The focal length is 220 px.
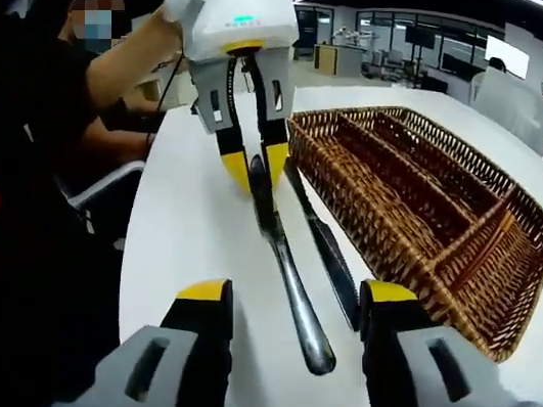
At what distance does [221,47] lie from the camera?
90mm

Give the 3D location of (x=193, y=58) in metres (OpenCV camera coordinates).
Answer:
(-0.051, -0.088, 0.106)

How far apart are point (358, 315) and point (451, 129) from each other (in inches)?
20.77

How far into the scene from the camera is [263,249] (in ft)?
0.612

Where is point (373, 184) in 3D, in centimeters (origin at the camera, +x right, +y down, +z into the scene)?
(11.9, -2.1, 23.3)

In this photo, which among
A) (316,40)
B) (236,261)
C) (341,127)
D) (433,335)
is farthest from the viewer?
(316,40)

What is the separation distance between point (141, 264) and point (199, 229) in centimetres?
7.1

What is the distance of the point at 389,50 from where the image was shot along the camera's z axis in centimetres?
366.5

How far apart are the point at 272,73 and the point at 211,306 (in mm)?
162

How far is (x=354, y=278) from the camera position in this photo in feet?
0.515

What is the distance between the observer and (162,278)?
0.542 ft

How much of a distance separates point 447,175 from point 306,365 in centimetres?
26.9

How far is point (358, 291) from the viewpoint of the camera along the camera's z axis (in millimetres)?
148

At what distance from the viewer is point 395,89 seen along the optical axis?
2.093 feet

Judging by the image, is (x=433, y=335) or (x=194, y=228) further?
(x=194, y=228)

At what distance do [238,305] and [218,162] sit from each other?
8.04 inches

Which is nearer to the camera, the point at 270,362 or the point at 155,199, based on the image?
the point at 270,362

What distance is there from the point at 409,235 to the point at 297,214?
0.373 ft

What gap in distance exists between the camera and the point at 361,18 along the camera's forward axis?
3.797 m

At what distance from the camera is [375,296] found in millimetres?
84

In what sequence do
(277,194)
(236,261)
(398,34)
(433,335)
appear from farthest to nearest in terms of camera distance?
(398,34) → (277,194) → (236,261) → (433,335)

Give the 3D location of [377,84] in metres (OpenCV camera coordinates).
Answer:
(2.137, -2.436, 3.556)

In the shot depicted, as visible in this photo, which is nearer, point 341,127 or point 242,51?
point 242,51
